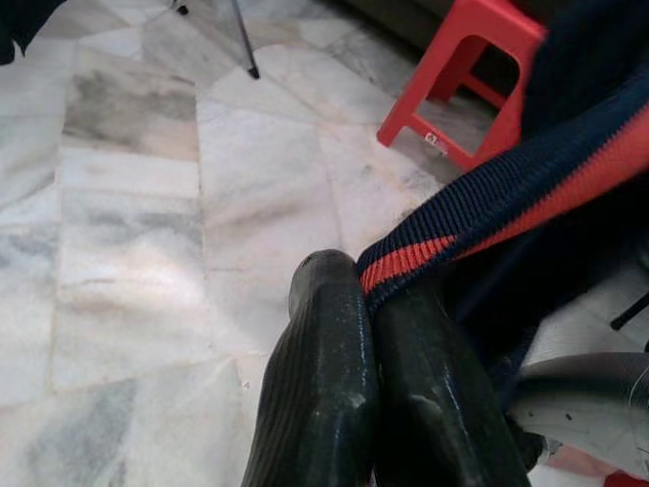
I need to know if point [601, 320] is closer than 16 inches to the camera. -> no
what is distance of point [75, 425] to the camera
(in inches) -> about 27.1 inches
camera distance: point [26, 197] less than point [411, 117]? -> yes
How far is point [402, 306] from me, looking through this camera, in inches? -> about 2.5 inches
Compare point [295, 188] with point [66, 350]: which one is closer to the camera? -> point [66, 350]
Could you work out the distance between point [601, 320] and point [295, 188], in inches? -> about 32.8 inches
